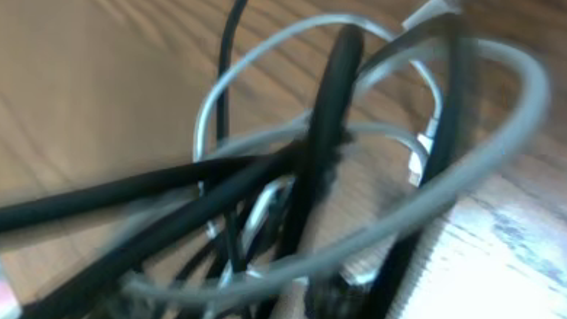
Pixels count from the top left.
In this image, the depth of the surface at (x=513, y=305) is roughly 8 in.
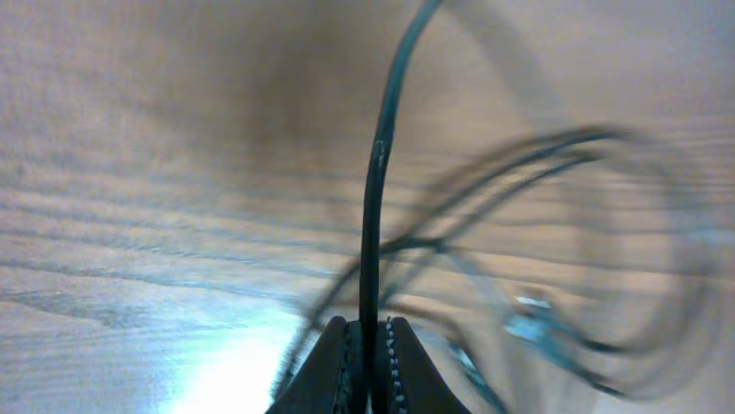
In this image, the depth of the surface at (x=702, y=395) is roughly 11 in.
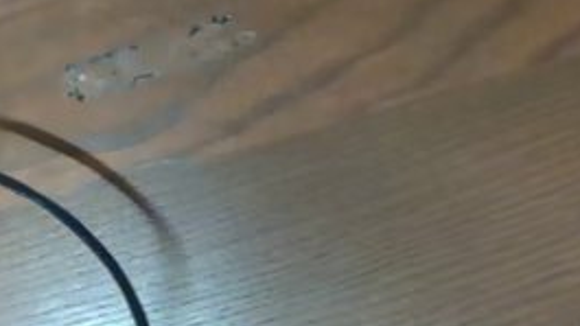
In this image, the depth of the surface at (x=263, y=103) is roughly 11 in.
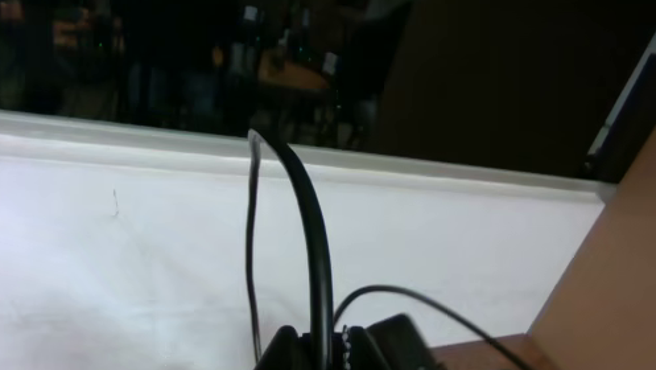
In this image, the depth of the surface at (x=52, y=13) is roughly 19 in.
